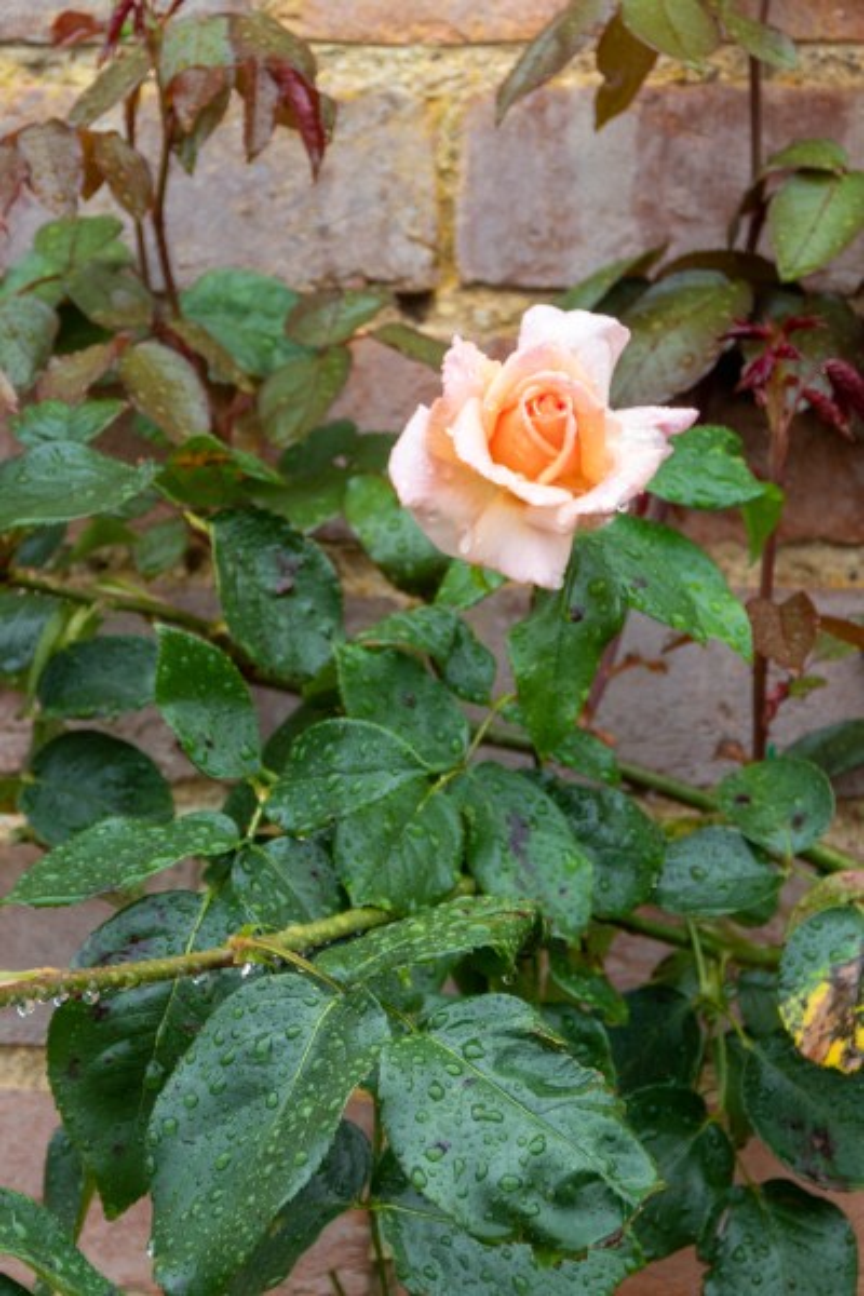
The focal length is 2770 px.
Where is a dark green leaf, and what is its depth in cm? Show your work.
Pixel: (130, 1035)
Endpoints: (109, 1212), (178, 893)
Size in the image = √((178 − 109)² + (1212 − 893)²) = 326 px
Real size ≈ 8.8 cm
Distance = focal length × real size ÷ size in the image = 2770 × 8.8 ÷ 326 = 74.8 cm
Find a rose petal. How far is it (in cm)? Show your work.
Pixel: (489, 467)
Endpoints: (454, 424), (558, 504)
Size in the image = √((558 − 454)² + (504 − 424)²) = 131 px
Real size ≈ 3.3 cm
Distance = focal length × real size ÷ size in the image = 2770 × 3.3 ÷ 131 = 69.8 cm
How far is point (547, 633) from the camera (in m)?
0.769
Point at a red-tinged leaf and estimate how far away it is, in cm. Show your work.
Pixel: (301, 109)
Endpoints: (279, 59), (320, 167)
Size in the image = √((320 − 279)² + (167 − 59)²) = 116 px
Real size ≈ 3.7 cm
Distance = focal length × real size ÷ size in the image = 2770 × 3.7 ÷ 116 = 88.4 cm
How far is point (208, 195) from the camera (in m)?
1.025
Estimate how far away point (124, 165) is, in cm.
91.1
